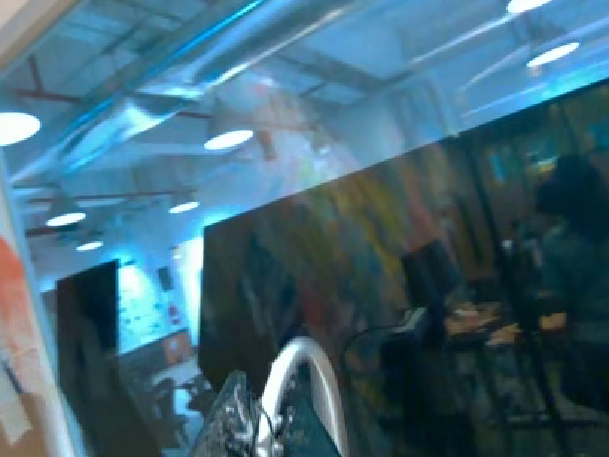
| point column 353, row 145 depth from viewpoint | 64.5 centimetres. |
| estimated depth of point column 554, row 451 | 55.3 centimetres. |
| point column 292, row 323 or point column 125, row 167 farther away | Point column 125, row 167. |
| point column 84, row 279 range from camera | 91.5 centimetres. |
